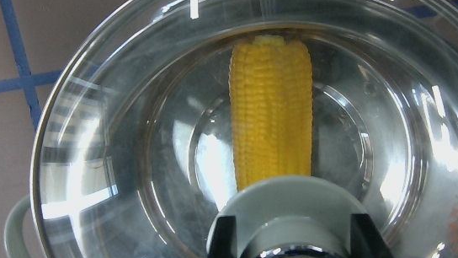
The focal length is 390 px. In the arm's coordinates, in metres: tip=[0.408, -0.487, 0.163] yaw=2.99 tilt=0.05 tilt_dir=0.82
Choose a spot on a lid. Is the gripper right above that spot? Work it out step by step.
Lid: at (444, 104)
Spot straight below the gripper: (293, 235)
Offset right in the image ≈ 0.086 m
Offset up in the image ≈ 0.042 m
Image right, in the arm's axes = (cos(yaw), sin(yaw)) = (cos(2.99), sin(2.99)) = (-0.989, 0.151)
Image up, in the arm's axes = (-sin(yaw), cos(yaw)) = (-0.151, -0.989)
Move = offset right · image right + offset up · image up = 0.086 · (-0.989, 0.151) + 0.042 · (-0.151, -0.989) = (-0.091, -0.029) m
Target = tip + move = (0.408, -0.487) + (-0.091, -0.029) = (0.317, -0.516) m
Length of the move = √((-0.091)² + (-0.029)²) = 0.096 m
Lined up (within 0.02 m)? 0.096 ≥ 0.02, so no
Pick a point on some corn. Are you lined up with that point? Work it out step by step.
Corn: at (270, 68)
Spot straight below the gripper: (293, 235)
Offset right in the image ≈ -0.009 m
Offset up in the image ≈ 0.063 m
Image right, in the arm's axes = (cos(yaw), sin(yaw)) = (cos(2.99), sin(2.99)) = (-0.989, 0.151)
Image up, in the arm's axes = (-sin(yaw), cos(yaw)) = (-0.151, -0.989)
Move = offset right · image right + offset up · image up = -0.009 · (-0.989, 0.151) + 0.063 · (-0.151, -0.989) = (-0.001, -0.064) m
Target = tip + move = (0.408, -0.487) + (-0.001, -0.064) = (0.407, -0.551) m
Length of the move = √((-0.001)² + (-0.064)²) = 0.064 m
Lined up (within 0.02 m)? 0.064 ≥ 0.02, so no
